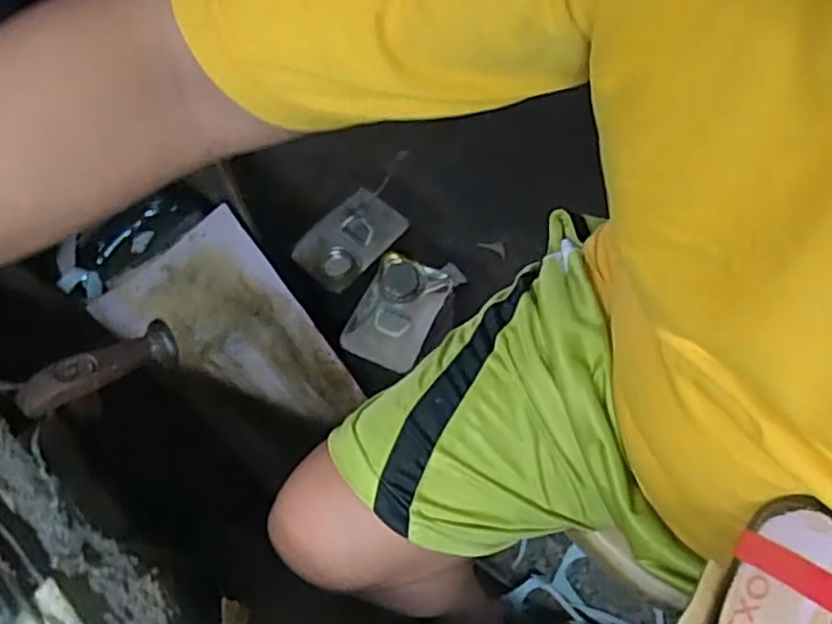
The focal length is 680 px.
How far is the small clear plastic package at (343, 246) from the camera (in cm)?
96.3
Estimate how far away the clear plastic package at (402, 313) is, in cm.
92.9
